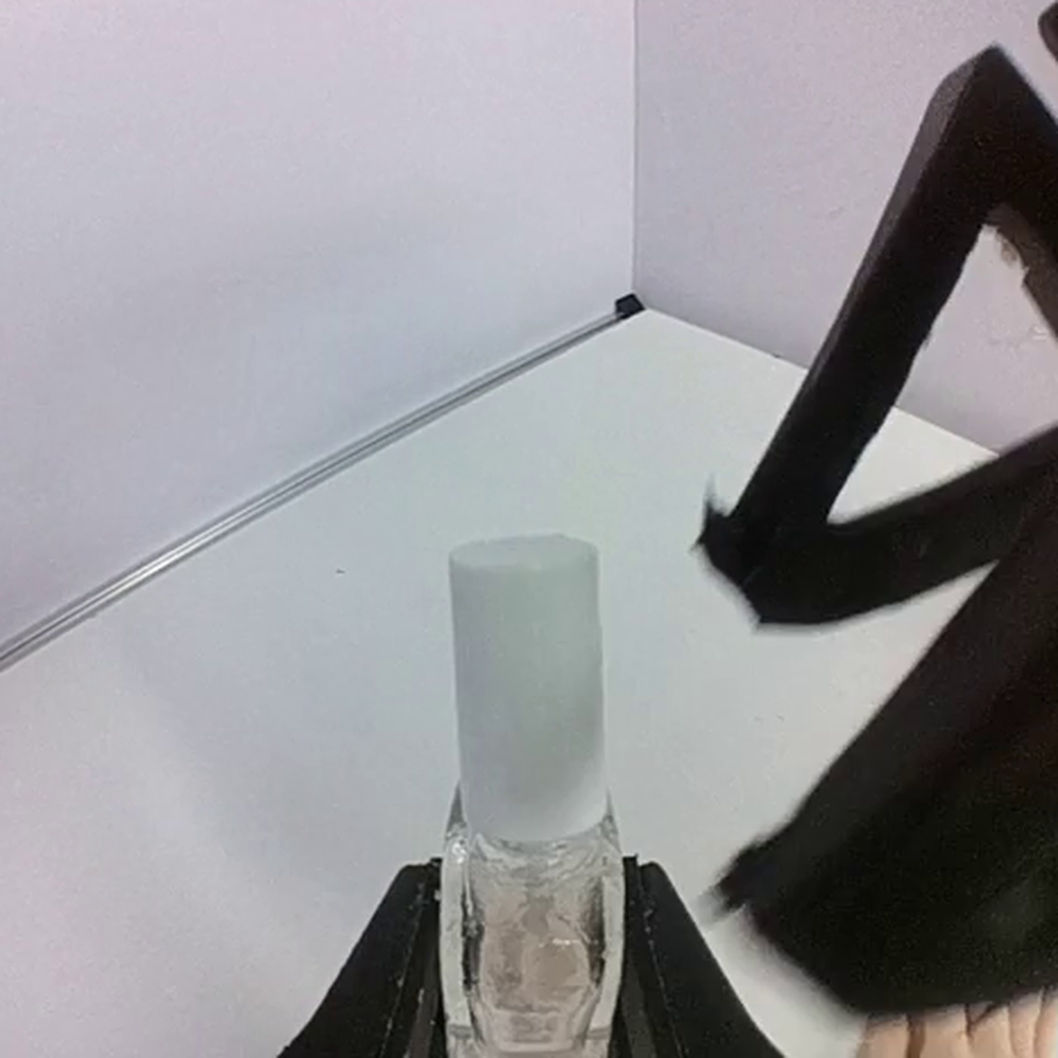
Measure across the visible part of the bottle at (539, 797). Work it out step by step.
Actual size ~ 1.7 cm
Edges: (456, 797), (608, 797)
Size in pixels = 608 - 456 = 152 px
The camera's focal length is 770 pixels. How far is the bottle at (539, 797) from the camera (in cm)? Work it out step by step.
Depth = focal length * actual size / size in pixels = 770 * 1.7 / 152 = 8.6 cm
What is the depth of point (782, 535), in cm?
9.5
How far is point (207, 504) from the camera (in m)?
0.591
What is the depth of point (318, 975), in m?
0.306
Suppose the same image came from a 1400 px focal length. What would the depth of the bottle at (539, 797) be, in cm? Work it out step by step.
Depth = focal length * actual size / size in pixels = 1400 * 1.7 / 152 = 15.7 cm
